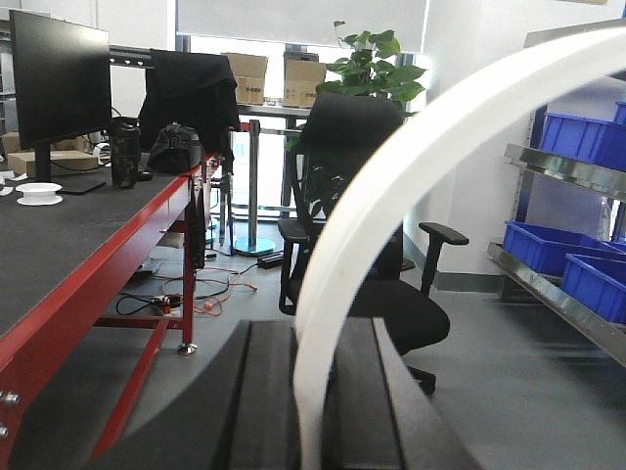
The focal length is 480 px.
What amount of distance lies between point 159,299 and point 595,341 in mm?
1850

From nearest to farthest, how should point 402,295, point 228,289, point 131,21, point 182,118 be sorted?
point 402,295 < point 182,118 < point 228,289 < point 131,21

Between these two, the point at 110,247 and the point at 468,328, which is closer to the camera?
the point at 110,247

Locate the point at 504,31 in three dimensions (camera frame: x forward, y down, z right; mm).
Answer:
(2433, -897, 1014)

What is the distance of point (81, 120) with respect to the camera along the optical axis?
1503mm

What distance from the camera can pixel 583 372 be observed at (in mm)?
2089

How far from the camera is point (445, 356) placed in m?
2.125

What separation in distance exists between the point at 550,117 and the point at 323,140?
101.2 cm

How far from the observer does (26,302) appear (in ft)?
2.516

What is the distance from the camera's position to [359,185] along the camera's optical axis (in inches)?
3.52

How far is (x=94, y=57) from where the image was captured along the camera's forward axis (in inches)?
60.65

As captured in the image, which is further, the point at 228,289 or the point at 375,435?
the point at 228,289

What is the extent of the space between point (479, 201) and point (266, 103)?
1.554 m

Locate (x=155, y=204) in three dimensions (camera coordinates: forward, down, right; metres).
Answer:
(1.377, -0.023, -0.411)

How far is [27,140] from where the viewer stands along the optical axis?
1230 millimetres

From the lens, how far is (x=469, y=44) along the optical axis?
2522 millimetres

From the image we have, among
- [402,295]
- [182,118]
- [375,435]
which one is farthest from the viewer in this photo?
[182,118]

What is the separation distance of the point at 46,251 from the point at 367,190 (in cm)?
103.9

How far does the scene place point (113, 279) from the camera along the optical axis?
1.017m

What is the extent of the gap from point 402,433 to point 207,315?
235.3 centimetres

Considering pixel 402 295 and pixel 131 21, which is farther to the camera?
pixel 131 21

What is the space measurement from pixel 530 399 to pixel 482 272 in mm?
957

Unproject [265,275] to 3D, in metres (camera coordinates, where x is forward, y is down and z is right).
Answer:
(2.822, 0.370, -0.203)
